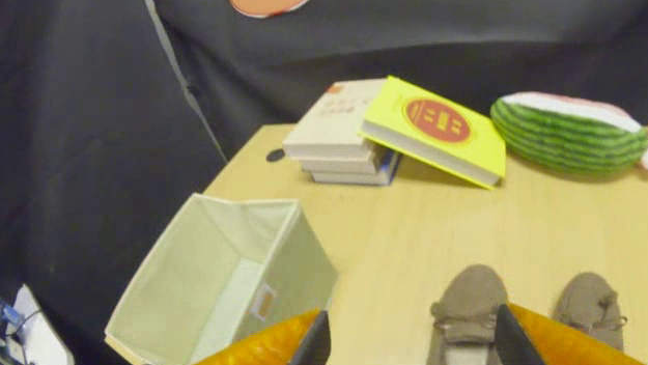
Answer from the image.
* **yellow book position in the image:** x=440, y=130
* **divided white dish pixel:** not in the image
* **the point at x=204, y=173 camera range:** 123.1 cm
* **the point at x=179, y=195 distance from lens:** 115.8 cm
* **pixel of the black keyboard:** not found
* **pale fabric storage box pixel:** x=222, y=282
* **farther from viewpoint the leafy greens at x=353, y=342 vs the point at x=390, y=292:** no leafy greens visible
* **the watermelon-slice toy depth from viewpoint:** 43.6 cm
